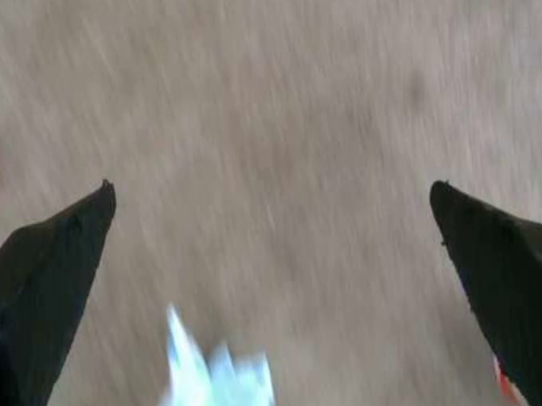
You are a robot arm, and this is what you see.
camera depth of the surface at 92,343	288 mm
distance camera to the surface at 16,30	334 mm
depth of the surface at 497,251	100 mm
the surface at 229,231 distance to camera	307 mm
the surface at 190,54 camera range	335 mm
